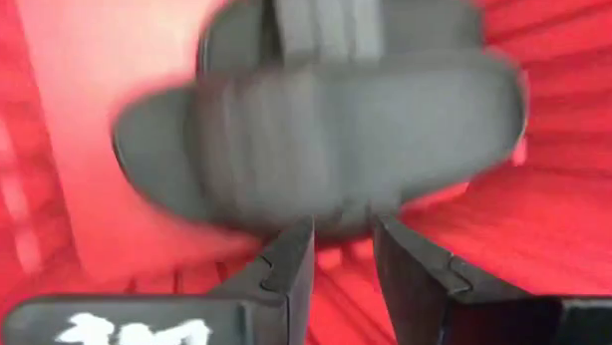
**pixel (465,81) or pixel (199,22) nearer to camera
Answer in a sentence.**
Of pixel (465,81) and pixel (199,22), the one in front from the camera's view is pixel (465,81).

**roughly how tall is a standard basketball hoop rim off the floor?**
About 3.05 m (10 ft)

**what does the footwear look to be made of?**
It looks like a soft rubber or foam.

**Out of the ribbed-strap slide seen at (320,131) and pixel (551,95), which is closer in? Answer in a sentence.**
Between pixel (551,95) and the ribbed-strap slide seen at (320,131), the nearer to the camera turns out to be the ribbed-strap slide seen at (320,131).

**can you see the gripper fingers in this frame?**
Yes, both fingers show at the bottom of the frame.

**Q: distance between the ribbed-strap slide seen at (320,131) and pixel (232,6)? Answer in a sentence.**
The actual distance between the ribbed-strap slide seen at (320,131) and pixel (232,6) is close to 12.4 cm.

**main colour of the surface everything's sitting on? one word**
Red

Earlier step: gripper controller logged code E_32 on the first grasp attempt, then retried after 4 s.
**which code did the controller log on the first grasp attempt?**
E_32

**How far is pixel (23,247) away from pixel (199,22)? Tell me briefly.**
The 3D distance between pixel (23,247) and pixel (199,22) comes to 18.9 cm.

